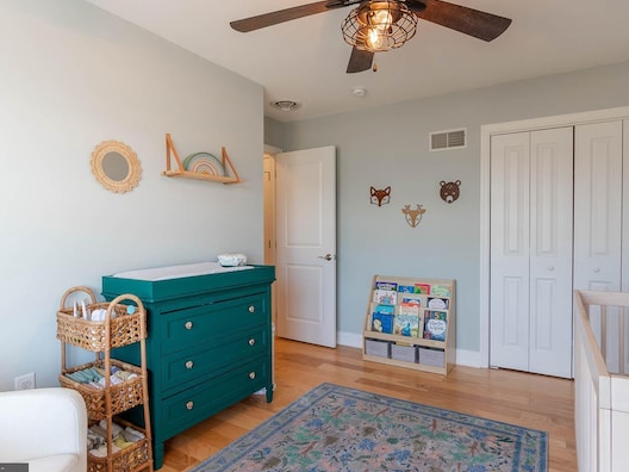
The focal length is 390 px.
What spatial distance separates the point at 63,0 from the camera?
1972 mm

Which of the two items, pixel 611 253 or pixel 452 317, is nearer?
pixel 611 253

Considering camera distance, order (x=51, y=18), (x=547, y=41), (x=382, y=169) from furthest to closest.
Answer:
(x=382, y=169), (x=547, y=41), (x=51, y=18)

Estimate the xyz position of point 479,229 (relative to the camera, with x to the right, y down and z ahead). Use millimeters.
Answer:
(1404, -56, 3250)

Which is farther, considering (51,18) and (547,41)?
(547,41)

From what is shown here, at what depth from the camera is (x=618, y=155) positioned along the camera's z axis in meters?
2.73

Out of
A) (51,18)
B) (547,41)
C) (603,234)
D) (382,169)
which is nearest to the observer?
(51,18)

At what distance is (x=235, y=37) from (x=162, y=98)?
0.58m

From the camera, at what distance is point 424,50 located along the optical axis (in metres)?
2.53

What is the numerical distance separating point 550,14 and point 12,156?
2.80 metres

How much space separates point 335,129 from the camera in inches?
156

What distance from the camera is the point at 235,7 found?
208cm

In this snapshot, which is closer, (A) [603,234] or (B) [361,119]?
(A) [603,234]

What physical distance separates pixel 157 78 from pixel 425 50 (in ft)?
5.63

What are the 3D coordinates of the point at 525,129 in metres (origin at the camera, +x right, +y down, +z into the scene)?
(1.69, -0.85, 3.04)

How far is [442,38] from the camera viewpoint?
7.74 ft

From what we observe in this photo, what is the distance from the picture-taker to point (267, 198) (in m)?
4.45

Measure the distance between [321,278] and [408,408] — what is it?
1.63 metres

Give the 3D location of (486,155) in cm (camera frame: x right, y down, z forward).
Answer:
(144, -67, 320)

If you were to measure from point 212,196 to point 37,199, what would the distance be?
1.08m

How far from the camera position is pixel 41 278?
190 centimetres

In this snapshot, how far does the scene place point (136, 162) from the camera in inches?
90.6

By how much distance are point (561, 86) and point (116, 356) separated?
3516 mm
